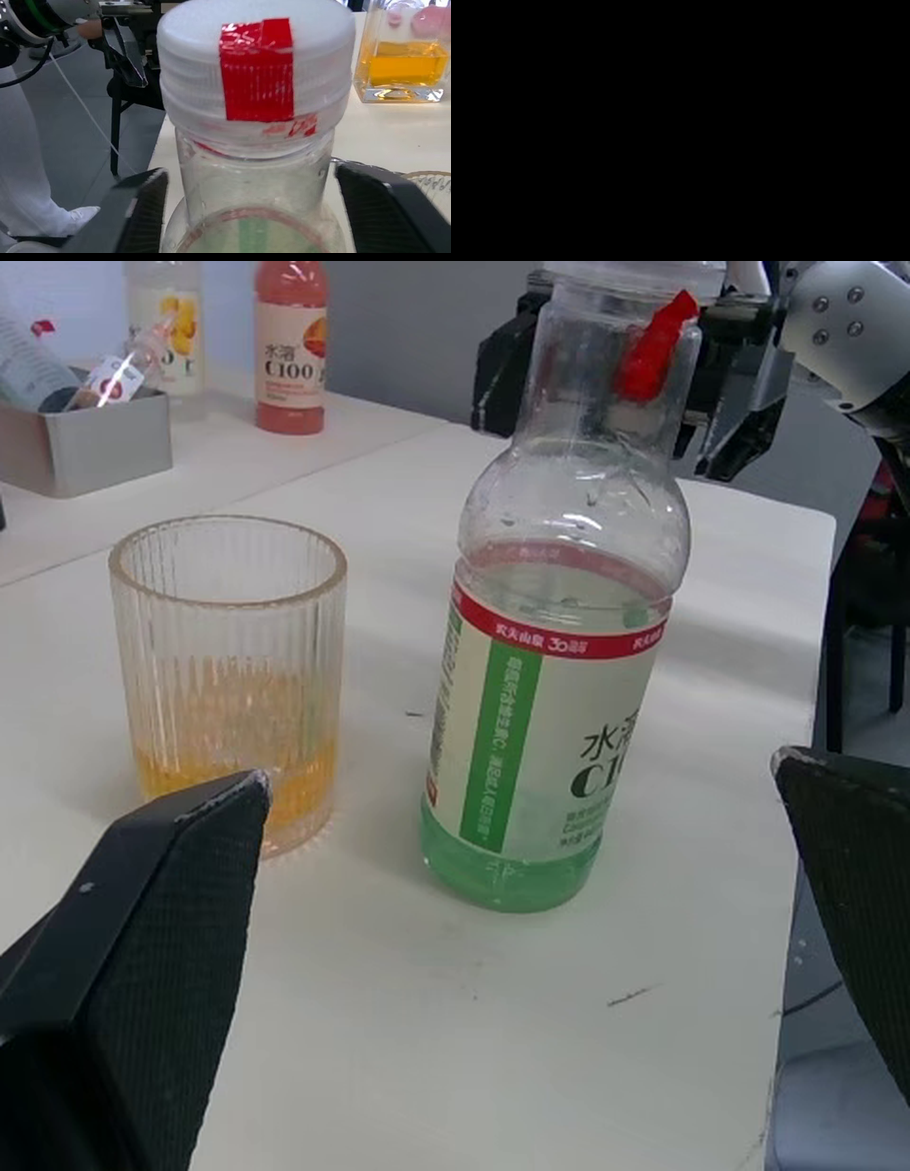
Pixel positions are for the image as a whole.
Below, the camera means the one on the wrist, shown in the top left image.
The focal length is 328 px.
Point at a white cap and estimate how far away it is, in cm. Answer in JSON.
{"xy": [255, 47], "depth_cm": 5.5}
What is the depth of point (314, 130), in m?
0.066
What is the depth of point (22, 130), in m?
0.825
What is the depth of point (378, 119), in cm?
36.3
